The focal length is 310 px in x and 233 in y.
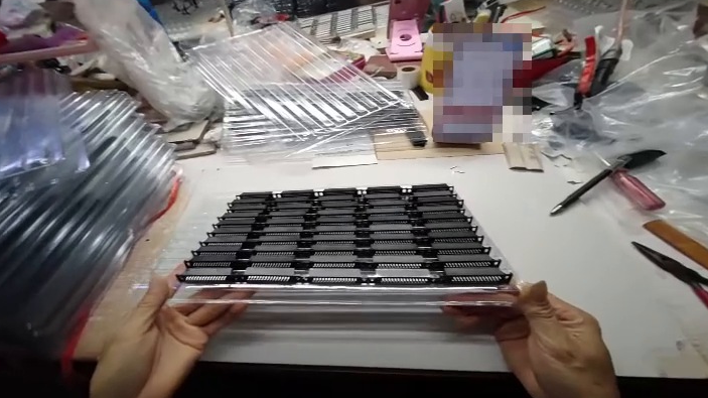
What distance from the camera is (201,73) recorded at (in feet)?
1.674

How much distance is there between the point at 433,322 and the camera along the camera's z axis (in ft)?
0.896

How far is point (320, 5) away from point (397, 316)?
2995 mm

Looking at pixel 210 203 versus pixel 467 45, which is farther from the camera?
pixel 467 45

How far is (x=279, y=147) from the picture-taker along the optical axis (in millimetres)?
501

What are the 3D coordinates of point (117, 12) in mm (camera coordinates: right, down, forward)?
(-382, -402, 466)

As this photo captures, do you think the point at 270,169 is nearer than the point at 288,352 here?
No

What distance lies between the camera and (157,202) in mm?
417

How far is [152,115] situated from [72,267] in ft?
1.415

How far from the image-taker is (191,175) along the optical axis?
469mm

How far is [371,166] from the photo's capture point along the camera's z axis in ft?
1.486

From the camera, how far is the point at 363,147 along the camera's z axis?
0.507 metres

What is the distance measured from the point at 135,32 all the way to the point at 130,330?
1.964ft

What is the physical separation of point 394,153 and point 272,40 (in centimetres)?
36.3

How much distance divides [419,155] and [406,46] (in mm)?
393

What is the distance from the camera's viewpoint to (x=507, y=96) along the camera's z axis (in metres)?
0.469

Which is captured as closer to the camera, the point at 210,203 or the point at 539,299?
the point at 539,299

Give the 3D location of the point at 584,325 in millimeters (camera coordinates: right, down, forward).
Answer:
(159, 118, 243)

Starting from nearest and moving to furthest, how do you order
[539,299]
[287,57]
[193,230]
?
1. [539,299]
2. [193,230]
3. [287,57]

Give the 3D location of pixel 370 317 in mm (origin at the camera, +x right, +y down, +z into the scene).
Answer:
(12, 132, 265)

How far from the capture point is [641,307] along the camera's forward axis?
318 mm

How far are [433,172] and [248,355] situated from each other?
0.352 metres

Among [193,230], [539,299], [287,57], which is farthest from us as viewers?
[287,57]
